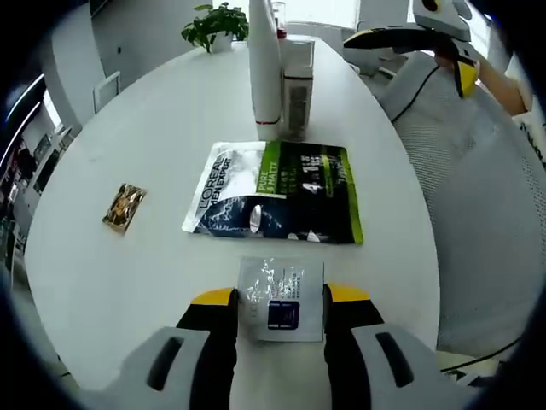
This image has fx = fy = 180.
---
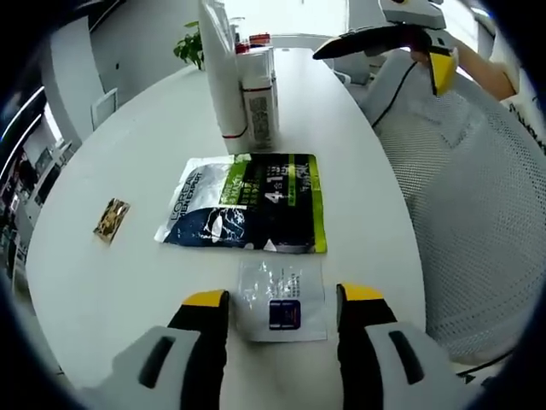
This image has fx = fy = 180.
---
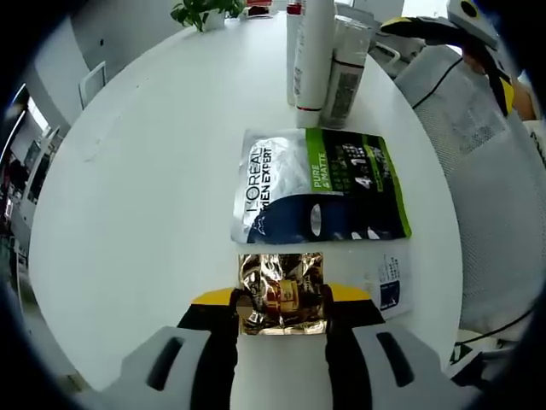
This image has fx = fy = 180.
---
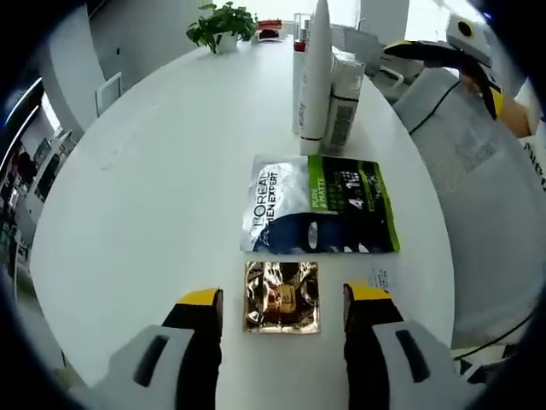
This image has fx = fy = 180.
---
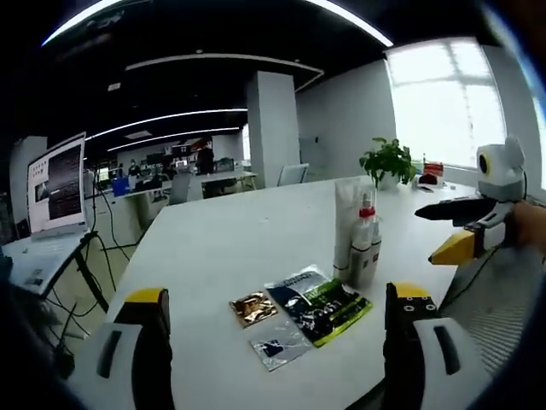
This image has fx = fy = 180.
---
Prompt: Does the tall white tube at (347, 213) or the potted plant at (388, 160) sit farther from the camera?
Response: That's the potted plant.

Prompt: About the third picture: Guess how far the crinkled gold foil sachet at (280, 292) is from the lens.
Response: 4.4 inches.

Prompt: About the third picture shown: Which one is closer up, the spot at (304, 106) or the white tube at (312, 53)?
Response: The closer one is the white tube at (312, 53).

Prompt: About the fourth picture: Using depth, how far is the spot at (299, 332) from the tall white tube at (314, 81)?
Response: Estimated: 8.2 inches.

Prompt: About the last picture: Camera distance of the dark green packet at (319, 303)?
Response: Depth: 9.8 inches.

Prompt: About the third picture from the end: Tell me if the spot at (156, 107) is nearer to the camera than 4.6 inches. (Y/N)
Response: N

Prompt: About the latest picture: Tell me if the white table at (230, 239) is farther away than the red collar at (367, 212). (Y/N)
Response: Y

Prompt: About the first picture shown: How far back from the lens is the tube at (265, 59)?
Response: 4.5 inches, roughly.

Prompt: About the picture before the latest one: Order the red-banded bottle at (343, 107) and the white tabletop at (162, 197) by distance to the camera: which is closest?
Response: the red-banded bottle

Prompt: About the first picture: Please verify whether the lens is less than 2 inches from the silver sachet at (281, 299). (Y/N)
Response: N

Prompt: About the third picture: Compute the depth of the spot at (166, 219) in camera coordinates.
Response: Roughly 5.6 inches from the viewpoint.

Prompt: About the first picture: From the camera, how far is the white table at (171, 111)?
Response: 10.9 inches.

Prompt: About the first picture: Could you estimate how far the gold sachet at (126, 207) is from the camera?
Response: The gold sachet at (126, 207) sits about 6.4 inches away.

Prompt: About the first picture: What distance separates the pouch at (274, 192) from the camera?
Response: 6.4 inches.

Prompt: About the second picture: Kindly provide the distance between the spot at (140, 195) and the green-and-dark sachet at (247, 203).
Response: 6.1 inches

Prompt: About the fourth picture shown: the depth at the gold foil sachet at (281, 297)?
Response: About 5.3 inches from the camera.

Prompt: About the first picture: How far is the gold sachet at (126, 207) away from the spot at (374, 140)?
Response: 13.2 inches

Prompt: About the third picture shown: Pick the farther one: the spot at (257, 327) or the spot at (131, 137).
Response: The spot at (131, 137) is the more distant one.

